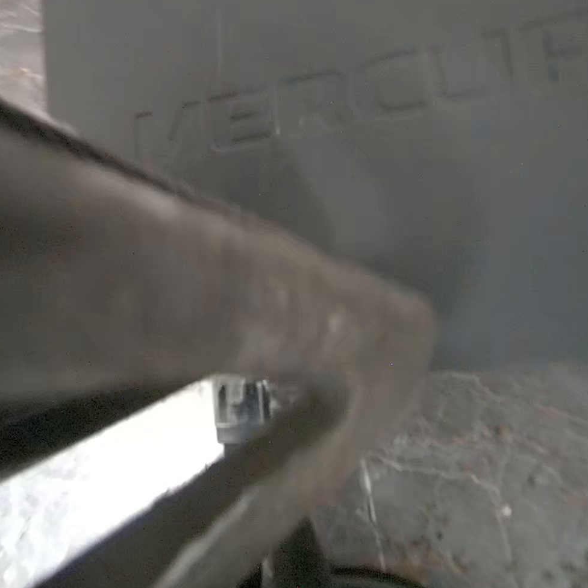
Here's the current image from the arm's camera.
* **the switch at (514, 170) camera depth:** 8 cm
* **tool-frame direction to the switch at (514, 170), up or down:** Up
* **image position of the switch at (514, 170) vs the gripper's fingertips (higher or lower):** Higher
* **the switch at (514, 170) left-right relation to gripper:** Right
